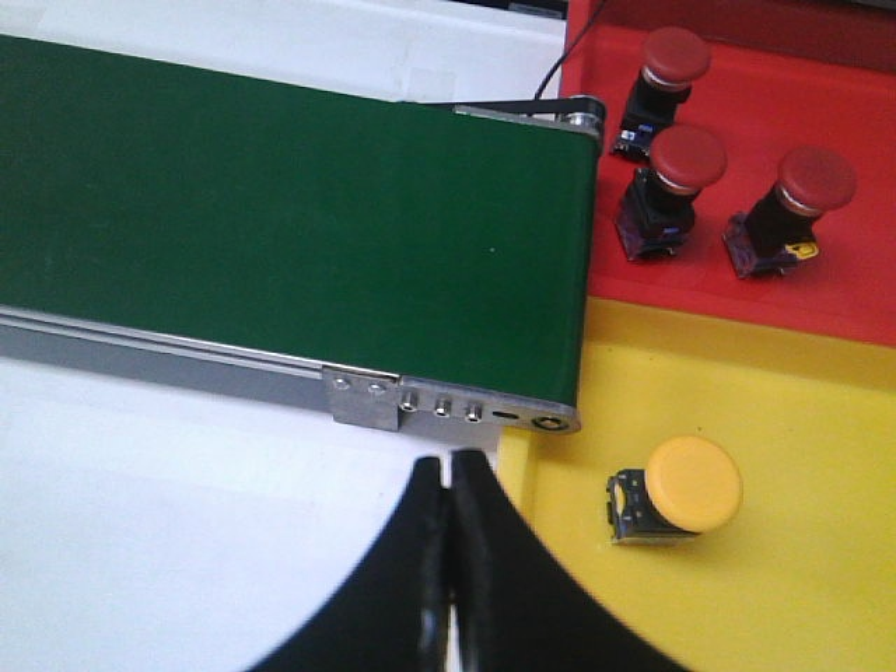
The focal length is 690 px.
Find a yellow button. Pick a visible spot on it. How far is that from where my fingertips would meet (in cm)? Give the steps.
Where the fingertips would meet: at (461, 509), depth: about 11.7 cm
Yellow button: at (692, 479), depth: about 27.1 cm
Ahead = object depth - fingertip depth = 27.1 - 11.7 = 15.4 cm
Right of the fingertips: about 9.4 cm
Down from the fingertips: about 3.0 cm
Distance = sqrt(ahead^2 + right^2 + down^2) = sqrt(15.4^2 + 9.4^2 + 3.0^2) = 18.3 cm
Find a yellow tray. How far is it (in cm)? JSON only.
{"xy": [788, 588], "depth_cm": 32.8}
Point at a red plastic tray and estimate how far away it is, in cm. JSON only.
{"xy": [770, 104], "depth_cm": 46.4}
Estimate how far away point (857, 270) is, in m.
0.410
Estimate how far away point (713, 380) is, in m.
0.373
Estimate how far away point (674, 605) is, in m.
0.322
